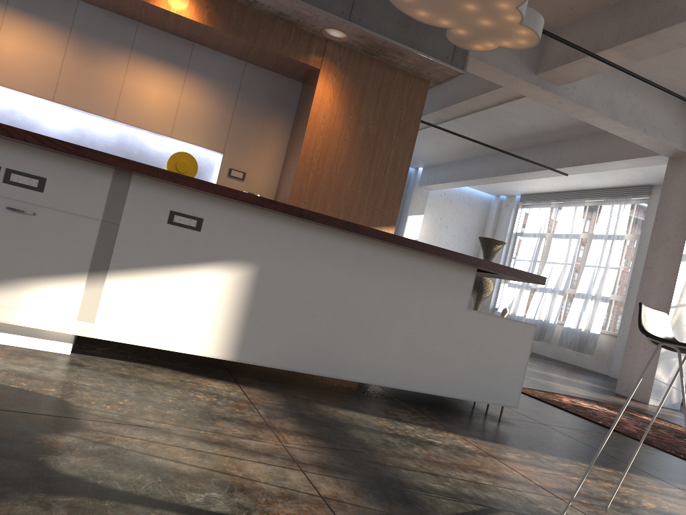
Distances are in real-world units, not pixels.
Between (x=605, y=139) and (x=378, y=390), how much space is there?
7.51 m

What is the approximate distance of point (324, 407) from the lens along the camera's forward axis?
3.02 meters

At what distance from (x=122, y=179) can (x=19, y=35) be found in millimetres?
3067

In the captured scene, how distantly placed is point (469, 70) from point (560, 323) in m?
8.32

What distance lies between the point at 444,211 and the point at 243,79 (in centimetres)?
1141

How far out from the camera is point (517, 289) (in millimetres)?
15040

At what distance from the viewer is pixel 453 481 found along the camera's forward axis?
2.28 meters

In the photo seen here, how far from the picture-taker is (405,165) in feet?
18.7

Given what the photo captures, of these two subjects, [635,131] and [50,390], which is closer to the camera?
[50,390]

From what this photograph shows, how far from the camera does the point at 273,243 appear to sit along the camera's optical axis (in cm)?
312

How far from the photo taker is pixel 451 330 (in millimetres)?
3580

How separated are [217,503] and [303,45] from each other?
14.8 feet

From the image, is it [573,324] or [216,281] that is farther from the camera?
[573,324]

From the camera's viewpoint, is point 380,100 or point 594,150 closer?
point 380,100

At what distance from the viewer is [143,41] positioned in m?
5.24

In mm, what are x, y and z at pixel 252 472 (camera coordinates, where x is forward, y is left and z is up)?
(1866, 364, -634)

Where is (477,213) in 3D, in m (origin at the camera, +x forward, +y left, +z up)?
(16.93, -3.13, 1.62)

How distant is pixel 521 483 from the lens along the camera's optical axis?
2477mm

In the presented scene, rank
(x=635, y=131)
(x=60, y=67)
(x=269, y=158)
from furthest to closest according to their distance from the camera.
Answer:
1. (x=635, y=131)
2. (x=269, y=158)
3. (x=60, y=67)

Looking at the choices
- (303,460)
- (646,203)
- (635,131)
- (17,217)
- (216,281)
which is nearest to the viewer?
(303,460)

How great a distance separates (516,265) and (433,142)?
452cm

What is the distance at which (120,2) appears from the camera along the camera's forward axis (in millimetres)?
4873

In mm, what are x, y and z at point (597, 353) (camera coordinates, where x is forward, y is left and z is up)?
(12542, -4857, -1744)
